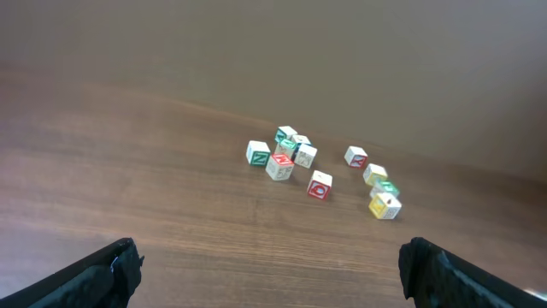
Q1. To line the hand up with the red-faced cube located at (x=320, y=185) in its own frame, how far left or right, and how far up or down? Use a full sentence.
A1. In the gripper's own frame, pointing the fingers straight at the red-faced cube located at (x=320, y=185) calls for a shift of 68 millimetres to the right and 153 millimetres down.

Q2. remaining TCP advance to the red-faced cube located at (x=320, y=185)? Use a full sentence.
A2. The approach-axis offset between the TCP and the red-faced cube located at (x=320, y=185) is 285 millimetres.

